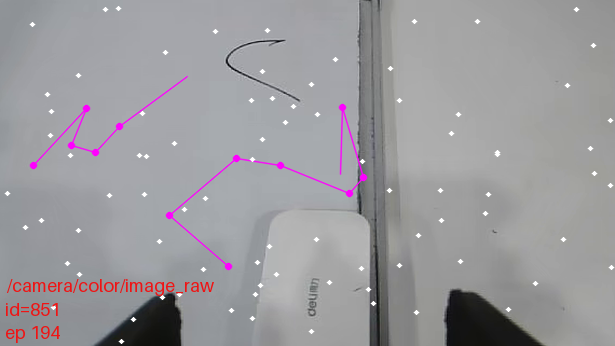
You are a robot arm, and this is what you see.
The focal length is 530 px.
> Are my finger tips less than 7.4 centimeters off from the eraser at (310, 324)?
No
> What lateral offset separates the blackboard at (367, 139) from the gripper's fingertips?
5 centimeters right
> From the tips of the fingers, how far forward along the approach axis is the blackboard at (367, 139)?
Approx. 29 centimeters
